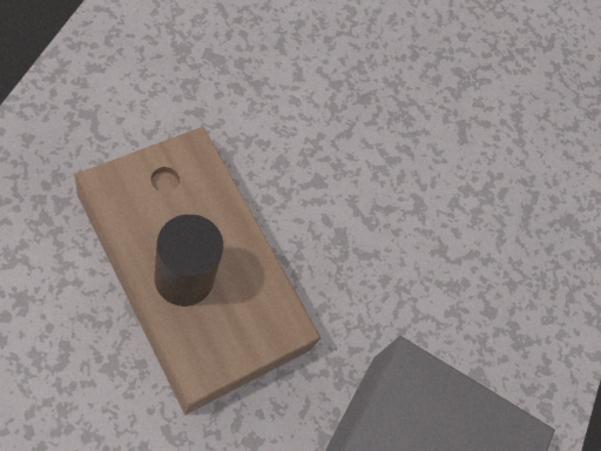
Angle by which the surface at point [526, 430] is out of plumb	90 degrees
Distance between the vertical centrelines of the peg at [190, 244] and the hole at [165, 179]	3.8 centimetres
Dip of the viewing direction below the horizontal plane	64 degrees
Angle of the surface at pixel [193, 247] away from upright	90 degrees
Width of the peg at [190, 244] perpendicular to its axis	2.0 centimetres
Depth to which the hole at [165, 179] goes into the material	0.4 centimetres
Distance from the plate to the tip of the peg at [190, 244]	3.1 centimetres
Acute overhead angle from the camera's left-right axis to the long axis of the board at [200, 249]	61 degrees
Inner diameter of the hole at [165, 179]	1.0 centimetres
